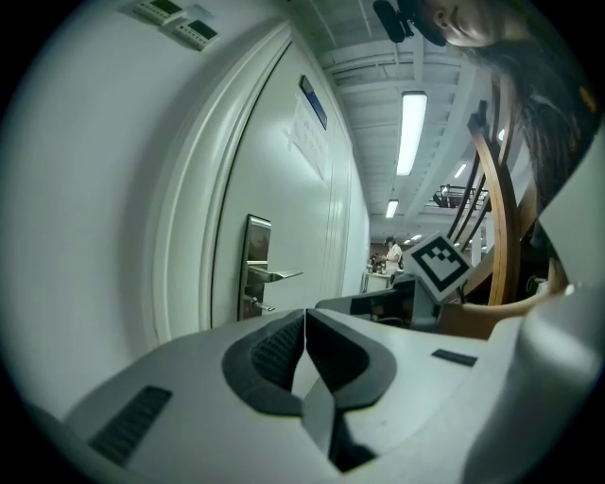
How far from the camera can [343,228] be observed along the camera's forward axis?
101.4cm

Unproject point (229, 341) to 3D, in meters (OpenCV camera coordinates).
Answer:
(-0.038, 0.051, 0.059)

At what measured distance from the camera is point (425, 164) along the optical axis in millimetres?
1596

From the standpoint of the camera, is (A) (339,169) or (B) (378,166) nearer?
(A) (339,169)

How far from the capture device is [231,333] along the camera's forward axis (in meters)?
0.067

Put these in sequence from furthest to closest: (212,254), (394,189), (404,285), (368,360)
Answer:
(394,189) → (212,254) → (404,285) → (368,360)

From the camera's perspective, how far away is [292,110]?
1.267 feet

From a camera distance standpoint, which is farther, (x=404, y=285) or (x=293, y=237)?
(x=293, y=237)

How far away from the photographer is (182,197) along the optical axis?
163mm

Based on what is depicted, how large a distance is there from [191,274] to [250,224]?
0.149 meters

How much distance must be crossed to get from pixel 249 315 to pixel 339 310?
234 millimetres

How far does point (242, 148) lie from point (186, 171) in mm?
142

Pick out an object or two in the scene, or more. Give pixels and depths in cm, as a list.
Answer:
- plate (255, 270): 30.6 cm

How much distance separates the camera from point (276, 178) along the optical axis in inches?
14.30

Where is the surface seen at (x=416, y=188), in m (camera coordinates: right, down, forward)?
(2.190, -1.034, 2.265)

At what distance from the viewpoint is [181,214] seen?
16.6 cm

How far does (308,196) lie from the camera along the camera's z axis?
1.742ft

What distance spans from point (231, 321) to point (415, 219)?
167.79 inches
